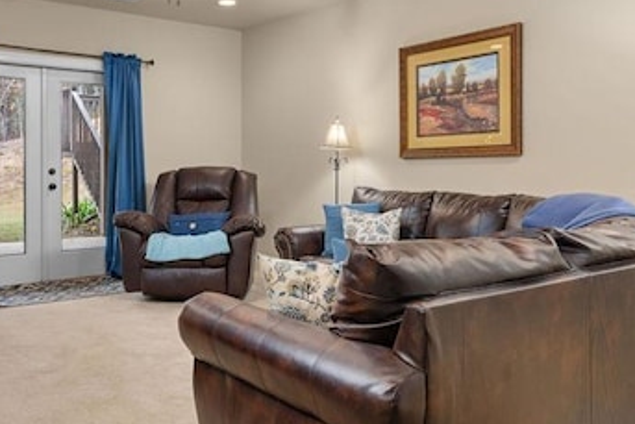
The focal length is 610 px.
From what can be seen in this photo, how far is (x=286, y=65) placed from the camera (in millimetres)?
6124

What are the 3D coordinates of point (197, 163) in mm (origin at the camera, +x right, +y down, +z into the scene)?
(-1295, -517, 6440)

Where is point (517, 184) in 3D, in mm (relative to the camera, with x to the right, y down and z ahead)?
(1345, -197, 4365)

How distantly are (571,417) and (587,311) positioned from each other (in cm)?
31

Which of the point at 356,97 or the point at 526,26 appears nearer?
the point at 526,26

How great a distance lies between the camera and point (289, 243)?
14.9 ft

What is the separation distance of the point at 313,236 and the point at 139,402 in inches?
82.0

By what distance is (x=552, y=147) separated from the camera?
4.16m

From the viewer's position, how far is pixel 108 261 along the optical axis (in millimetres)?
5747

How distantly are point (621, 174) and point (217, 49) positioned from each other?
4.21m

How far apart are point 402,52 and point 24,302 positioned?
3.63m

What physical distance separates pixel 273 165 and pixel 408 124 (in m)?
1.81

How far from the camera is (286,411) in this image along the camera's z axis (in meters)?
1.81

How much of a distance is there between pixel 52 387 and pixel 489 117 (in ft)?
10.9

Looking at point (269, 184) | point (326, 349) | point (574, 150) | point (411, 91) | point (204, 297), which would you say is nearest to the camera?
point (326, 349)

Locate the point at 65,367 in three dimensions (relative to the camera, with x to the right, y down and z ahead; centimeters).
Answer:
(-138, 85, 327)

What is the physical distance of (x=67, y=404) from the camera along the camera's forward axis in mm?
2778

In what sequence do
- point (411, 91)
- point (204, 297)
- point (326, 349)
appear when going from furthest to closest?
point (411, 91)
point (204, 297)
point (326, 349)

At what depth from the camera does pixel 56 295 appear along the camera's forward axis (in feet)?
16.4

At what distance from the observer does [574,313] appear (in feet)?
6.30

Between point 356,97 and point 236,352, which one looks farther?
point 356,97

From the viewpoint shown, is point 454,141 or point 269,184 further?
point 269,184

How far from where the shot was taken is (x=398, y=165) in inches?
202
